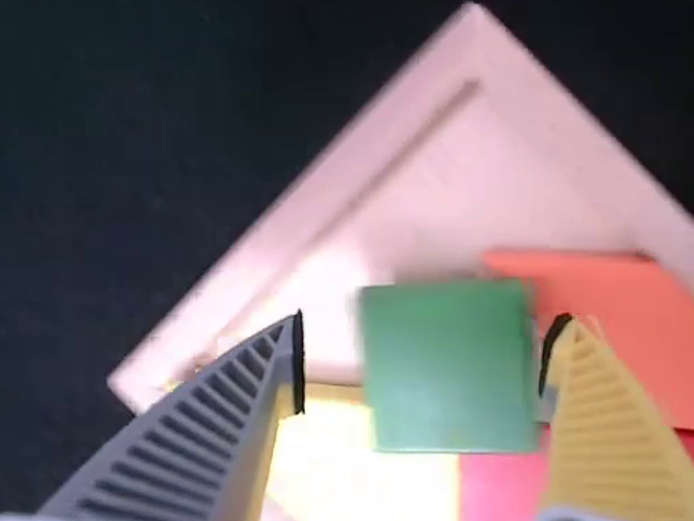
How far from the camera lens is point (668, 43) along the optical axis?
0.127 m

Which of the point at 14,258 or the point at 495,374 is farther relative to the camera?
the point at 14,258

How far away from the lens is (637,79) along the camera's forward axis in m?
0.130

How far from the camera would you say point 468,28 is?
12.8cm

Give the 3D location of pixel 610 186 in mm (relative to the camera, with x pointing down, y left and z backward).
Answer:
(-15, -55, -132)

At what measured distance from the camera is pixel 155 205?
0.507 ft

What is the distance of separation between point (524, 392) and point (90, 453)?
0.116 metres

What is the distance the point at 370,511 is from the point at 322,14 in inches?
4.66

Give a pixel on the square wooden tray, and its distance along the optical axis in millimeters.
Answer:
(461, 165), 137 millimeters

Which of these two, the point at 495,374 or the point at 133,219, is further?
the point at 133,219

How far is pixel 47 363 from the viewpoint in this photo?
0.548 feet

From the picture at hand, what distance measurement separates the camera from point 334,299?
150 millimetres

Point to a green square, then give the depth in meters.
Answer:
[445,366], 0.128 meters

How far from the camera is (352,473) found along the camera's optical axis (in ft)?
0.514

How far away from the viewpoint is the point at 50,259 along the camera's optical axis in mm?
162

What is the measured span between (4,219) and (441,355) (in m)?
0.117

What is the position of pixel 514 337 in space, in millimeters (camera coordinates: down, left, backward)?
(15, -33, -124)

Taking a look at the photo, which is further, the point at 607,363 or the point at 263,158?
the point at 263,158

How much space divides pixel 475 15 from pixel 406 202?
0.136 feet
